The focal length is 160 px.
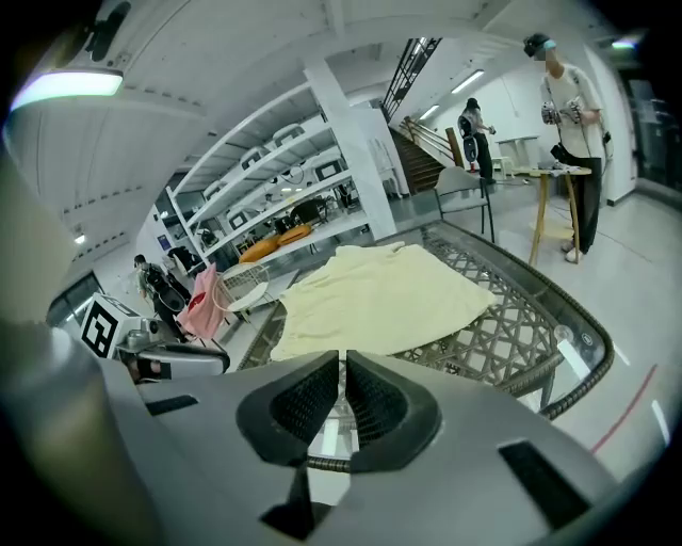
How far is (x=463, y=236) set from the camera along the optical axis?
1.318 ft

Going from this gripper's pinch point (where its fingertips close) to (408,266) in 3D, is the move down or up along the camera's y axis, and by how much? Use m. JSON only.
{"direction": "up", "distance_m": 0.069}

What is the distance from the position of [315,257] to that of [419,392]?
2.14 meters

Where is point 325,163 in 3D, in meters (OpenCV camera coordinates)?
(-0.156, -1.026, 1.347)

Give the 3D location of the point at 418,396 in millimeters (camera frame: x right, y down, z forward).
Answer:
(30, 49, 51)

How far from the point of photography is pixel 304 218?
81.40 inches

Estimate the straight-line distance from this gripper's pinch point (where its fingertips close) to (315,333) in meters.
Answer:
0.20

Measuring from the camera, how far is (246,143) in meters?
1.32

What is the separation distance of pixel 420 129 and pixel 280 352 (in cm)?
618.3

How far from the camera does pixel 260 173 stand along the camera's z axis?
1.41 meters

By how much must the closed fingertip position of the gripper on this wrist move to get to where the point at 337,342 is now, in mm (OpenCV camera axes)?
(-1, 64, 149)

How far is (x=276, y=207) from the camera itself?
52.45 inches

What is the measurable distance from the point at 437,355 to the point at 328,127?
1.54m

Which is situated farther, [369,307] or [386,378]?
[369,307]

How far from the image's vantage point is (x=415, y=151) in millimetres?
3876

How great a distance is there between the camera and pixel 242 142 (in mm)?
1253

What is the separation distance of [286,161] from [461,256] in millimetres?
1824

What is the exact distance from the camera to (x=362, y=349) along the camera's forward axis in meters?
0.23

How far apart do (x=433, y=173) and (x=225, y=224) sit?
15.117ft

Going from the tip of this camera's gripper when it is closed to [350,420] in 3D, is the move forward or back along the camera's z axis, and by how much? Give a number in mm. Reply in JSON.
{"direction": "forward", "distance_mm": 53}

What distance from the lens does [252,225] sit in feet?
4.71

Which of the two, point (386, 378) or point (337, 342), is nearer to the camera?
point (386, 378)

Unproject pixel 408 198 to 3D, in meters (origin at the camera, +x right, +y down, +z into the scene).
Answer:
(1.478, -1.640, 3.256)

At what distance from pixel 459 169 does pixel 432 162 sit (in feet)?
10.16

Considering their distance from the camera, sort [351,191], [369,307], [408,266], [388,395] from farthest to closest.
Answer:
[351,191] > [408,266] > [369,307] > [388,395]

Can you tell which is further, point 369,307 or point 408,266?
point 408,266

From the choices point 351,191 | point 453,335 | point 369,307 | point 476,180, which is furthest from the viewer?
point 351,191
